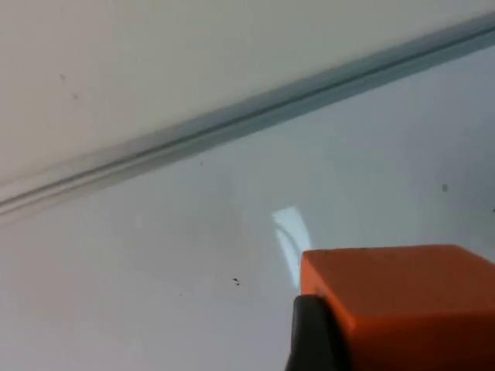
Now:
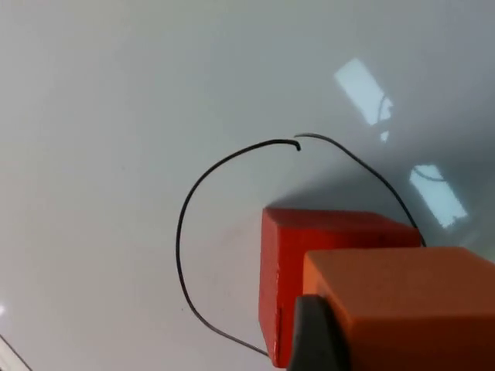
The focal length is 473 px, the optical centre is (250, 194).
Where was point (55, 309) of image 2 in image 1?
out of view
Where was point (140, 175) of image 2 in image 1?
out of view
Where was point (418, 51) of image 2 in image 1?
out of view
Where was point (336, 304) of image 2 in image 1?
on the gripper
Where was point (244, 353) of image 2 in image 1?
out of view
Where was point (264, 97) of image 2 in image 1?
out of view
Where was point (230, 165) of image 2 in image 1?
out of view
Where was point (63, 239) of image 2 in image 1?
out of view
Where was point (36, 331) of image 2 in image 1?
out of view
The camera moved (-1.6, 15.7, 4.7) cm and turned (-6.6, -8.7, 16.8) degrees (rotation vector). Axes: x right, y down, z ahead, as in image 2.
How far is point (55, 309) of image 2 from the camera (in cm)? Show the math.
Match in image 1: out of view, so can't triangulate
Depth: about 21.0 cm
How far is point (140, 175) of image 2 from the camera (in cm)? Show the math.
Match in image 1: out of view, so can't triangulate
Depth: about 20.8 cm
